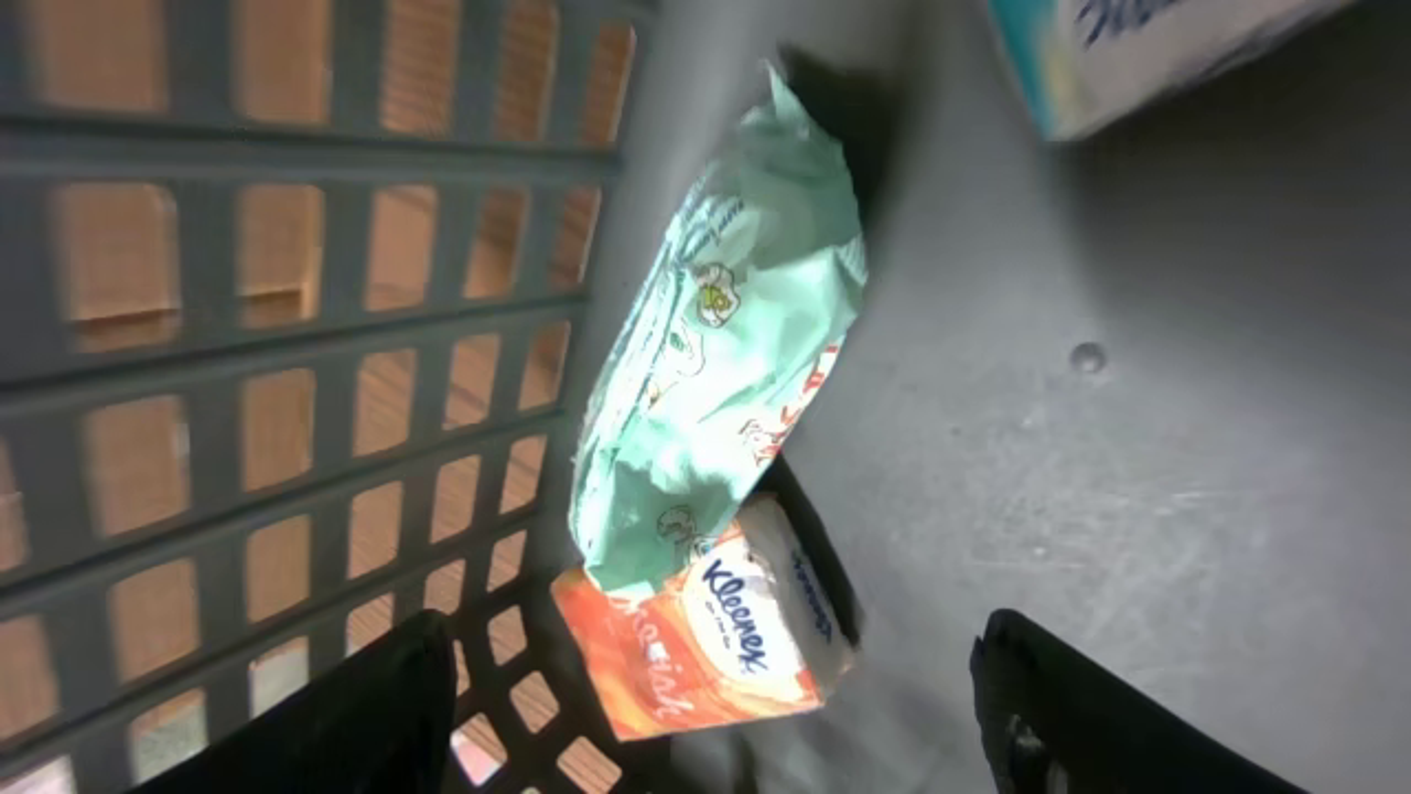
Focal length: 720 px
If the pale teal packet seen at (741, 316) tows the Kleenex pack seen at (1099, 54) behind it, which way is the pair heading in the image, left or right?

left

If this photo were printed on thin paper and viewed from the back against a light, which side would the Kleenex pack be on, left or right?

left

